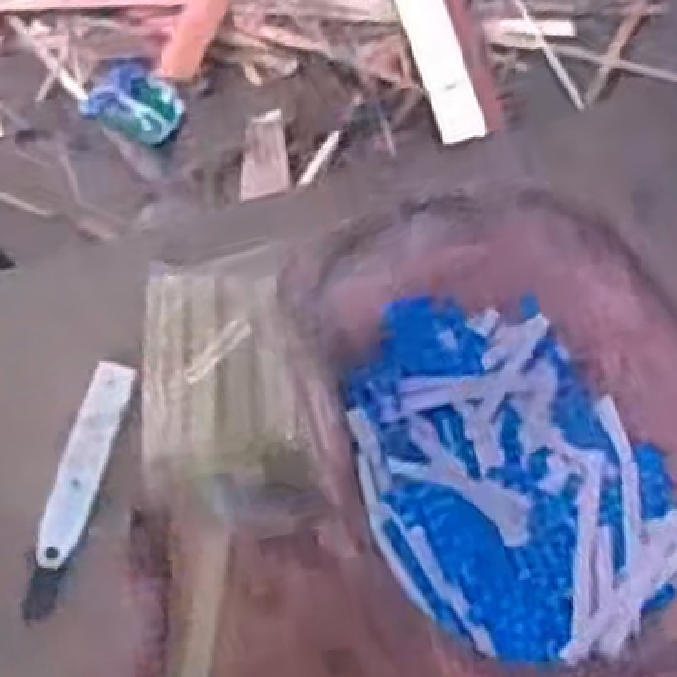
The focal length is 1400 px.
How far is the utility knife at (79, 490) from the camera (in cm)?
78.5
